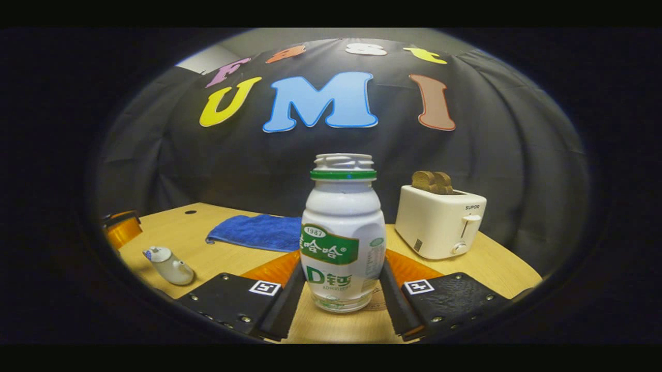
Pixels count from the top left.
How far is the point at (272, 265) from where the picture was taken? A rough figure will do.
Close to 10 cm.
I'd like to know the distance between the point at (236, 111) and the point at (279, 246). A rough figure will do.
Straight line: 58 cm.
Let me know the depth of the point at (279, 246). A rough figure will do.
Close to 28 cm.
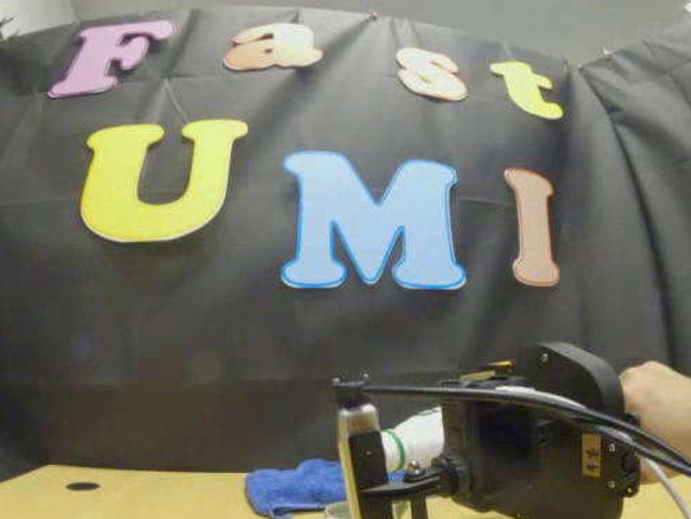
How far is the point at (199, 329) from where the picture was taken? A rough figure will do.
Close to 76 cm.
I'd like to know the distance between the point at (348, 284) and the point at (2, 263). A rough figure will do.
Straight line: 70 cm.
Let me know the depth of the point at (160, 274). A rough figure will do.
Close to 77 cm.
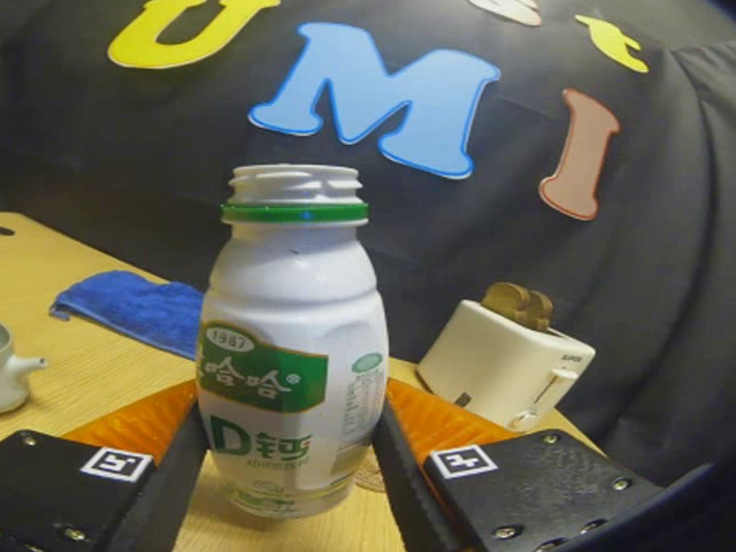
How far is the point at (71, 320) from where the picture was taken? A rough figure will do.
Close to 27 cm.
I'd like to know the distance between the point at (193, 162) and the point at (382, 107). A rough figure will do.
Straight line: 32 cm.
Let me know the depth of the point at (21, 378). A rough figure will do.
Close to 12 cm.
